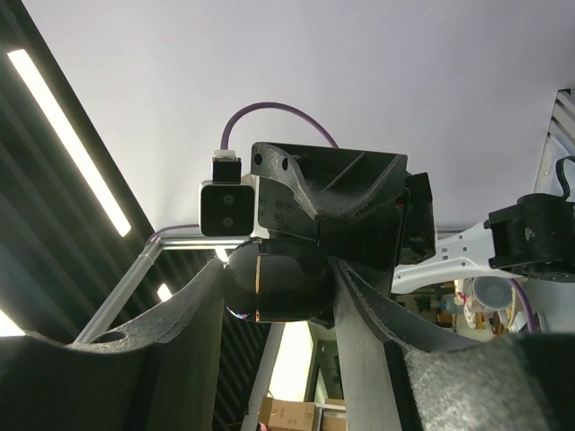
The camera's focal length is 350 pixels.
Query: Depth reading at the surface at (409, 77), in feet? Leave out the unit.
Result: 2.0
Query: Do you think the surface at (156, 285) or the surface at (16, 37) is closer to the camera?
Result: surface at (16, 37)
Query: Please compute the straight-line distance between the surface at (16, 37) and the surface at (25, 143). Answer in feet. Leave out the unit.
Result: 1.9
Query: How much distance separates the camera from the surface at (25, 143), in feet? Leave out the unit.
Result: 7.0
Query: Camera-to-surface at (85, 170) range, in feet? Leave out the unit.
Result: 7.2
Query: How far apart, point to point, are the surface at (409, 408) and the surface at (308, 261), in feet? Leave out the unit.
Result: 0.3
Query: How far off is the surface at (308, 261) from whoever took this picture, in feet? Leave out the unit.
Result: 0.5
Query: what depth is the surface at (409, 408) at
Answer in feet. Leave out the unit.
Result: 0.2
